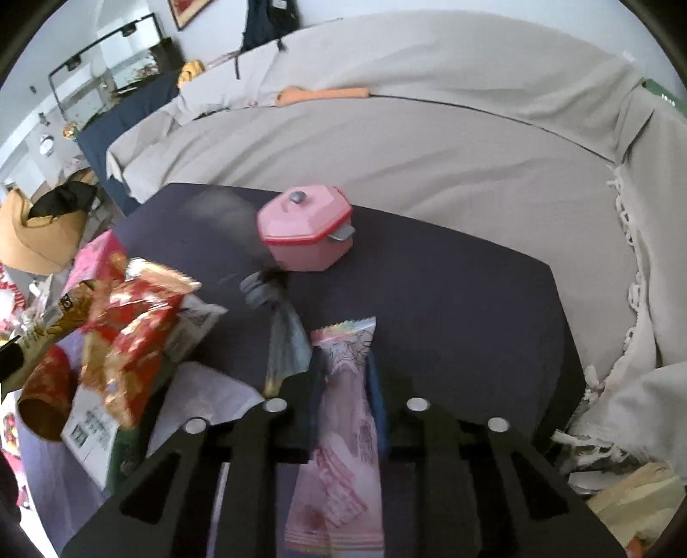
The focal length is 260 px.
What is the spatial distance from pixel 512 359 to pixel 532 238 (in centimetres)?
16.3

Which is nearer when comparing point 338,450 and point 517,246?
point 338,450

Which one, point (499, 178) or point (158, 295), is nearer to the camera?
point (158, 295)

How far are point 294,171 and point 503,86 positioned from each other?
535mm

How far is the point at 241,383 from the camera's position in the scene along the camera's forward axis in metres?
0.14

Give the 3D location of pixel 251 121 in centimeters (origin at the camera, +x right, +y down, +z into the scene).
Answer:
(-30.1, -54.4, 70.3)

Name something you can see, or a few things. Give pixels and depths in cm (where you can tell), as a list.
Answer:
- table [472,322]: 13.7 cm
- pink pastel wrapper [344,408]: 9.5 cm
- pink toy pot [307,234]: 16.0 cm
- grey-blue wrapper [284,331]: 14.6 cm
- red chip bag [129,339]: 9.9 cm
- tan bag [39,241]

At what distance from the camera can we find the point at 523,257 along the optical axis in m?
0.16

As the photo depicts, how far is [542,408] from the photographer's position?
0.328ft

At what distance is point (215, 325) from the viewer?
0.555ft

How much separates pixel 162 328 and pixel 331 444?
98 mm

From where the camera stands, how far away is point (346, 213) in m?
0.17

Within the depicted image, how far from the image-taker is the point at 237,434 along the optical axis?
6.3cm

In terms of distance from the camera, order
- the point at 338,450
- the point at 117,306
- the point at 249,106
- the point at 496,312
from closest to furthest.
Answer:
the point at 338,450, the point at 117,306, the point at 496,312, the point at 249,106

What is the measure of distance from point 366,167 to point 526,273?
0.25 m

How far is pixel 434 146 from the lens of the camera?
337mm

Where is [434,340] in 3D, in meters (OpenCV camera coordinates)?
(0.049, 0.028, 0.135)

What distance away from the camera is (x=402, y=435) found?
0.07m
